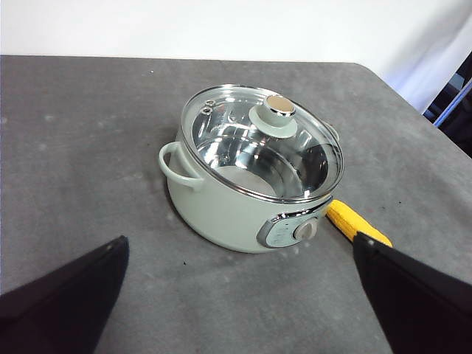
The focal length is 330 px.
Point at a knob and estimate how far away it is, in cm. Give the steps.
Pixel: (305, 231)
Edge pixels: (297, 239), (316, 220)
Apparent span = √((316 − 297)² + (239 − 220)²) = 27 px
True span ≈ 3.6 cm
Depth = focal length × true span ÷ apparent span = 330 × 3.6 ÷ 27 = 44.0 cm
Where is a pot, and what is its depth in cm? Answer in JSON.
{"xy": [253, 171], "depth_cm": 59.8}
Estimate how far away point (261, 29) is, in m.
0.888
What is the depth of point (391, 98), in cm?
101.4
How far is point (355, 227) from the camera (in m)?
0.549
